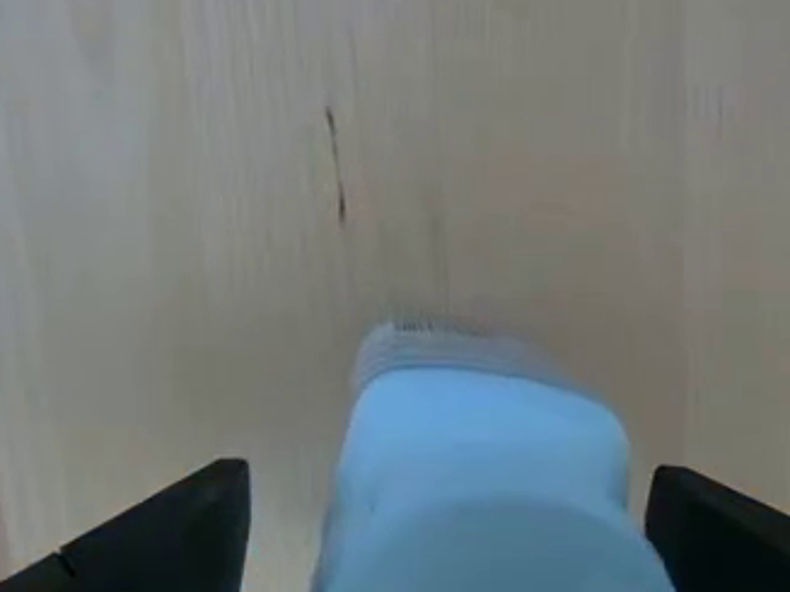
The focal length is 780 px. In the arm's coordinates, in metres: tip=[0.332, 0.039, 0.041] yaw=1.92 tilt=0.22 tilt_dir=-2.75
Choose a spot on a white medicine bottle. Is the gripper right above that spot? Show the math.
White medicine bottle: pixel (494, 573)
Spot straight below the gripper: (453, 501)
Error right in the picture: about 0.000 m
Error up in the picture: about 0.004 m
Picture right, in the arm's axes = (cos(yaw), sin(yaw)) = (cos(1.92), sin(1.92)) = (-0.342, 0.940)
Picture up, in the arm's axes = (-sin(yaw), cos(yaw)) = (-0.940, -0.342)
Move = error right * picture right + error up * picture up = 0.000 * (-0.342, 0.940) + 0.004 * (-0.940, -0.342) = (-0.004, -0.001) m
Target = tip + move = (0.332, 0.039) + (-0.004, -0.001) = (0.328, 0.038) m
Length of the move = sqrt((-0.004)^2 + (-0.001)^2) = 0.004 m
Lined up (within 0.02 m)? 0.004 < 0.02, so yes
